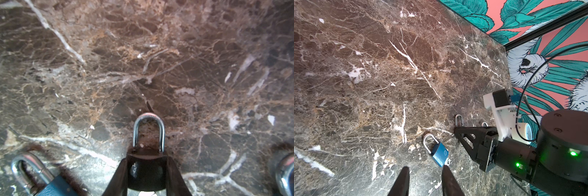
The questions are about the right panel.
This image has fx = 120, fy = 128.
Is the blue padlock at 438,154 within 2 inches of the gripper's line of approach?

nope

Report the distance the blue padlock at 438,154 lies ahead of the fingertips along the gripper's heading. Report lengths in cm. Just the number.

12.2

